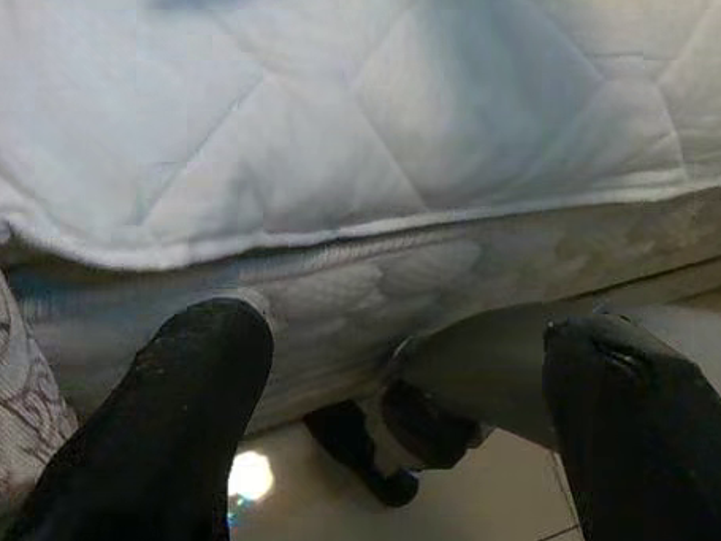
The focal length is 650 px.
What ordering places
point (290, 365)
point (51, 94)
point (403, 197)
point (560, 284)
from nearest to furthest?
point (51, 94) < point (403, 197) < point (290, 365) < point (560, 284)

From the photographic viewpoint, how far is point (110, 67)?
0.24m

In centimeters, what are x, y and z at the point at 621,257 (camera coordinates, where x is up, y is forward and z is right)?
(0.9, 50.1, 20.2)

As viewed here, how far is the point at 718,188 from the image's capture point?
0.42m

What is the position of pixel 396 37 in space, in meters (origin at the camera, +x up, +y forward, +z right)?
(0.101, 0.282, 0.015)

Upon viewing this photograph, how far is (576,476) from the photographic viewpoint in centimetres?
8.7

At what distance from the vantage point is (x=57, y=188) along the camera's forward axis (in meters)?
0.23

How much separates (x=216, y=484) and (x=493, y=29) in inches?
10.83

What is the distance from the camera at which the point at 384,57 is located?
0.916ft

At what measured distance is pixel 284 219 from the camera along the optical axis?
0.27 m

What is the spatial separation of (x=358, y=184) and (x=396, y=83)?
0.154 ft

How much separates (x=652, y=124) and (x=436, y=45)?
136 millimetres

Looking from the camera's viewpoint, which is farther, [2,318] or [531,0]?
[531,0]

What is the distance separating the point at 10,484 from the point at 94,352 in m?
0.14

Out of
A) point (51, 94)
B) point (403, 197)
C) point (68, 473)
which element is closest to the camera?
point (68, 473)

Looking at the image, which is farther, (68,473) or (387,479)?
(387,479)

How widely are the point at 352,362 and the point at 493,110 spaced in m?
0.25

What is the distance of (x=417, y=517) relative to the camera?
772mm

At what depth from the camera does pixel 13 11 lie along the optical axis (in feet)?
0.76

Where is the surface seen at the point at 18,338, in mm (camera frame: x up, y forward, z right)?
(-21, 191, -104)

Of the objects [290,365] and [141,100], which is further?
[290,365]

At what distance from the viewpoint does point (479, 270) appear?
1.326 ft

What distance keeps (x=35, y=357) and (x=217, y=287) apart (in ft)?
0.35
